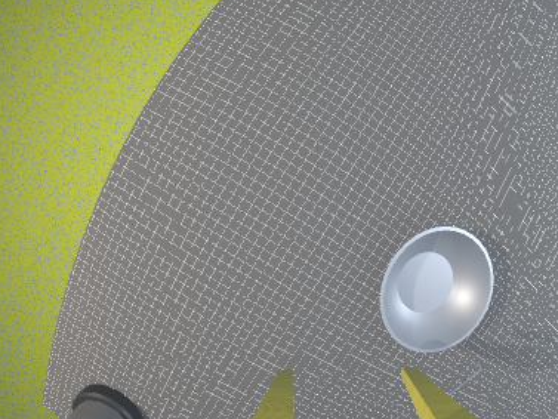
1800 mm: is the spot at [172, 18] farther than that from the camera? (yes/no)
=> no
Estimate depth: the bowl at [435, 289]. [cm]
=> Roughly 25.9 cm from the viewpoint.
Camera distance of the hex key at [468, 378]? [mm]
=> 266 mm from the camera.
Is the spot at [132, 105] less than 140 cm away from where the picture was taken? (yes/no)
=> yes
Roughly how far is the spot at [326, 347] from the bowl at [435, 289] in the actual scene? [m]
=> That's roughly 0.115 m.
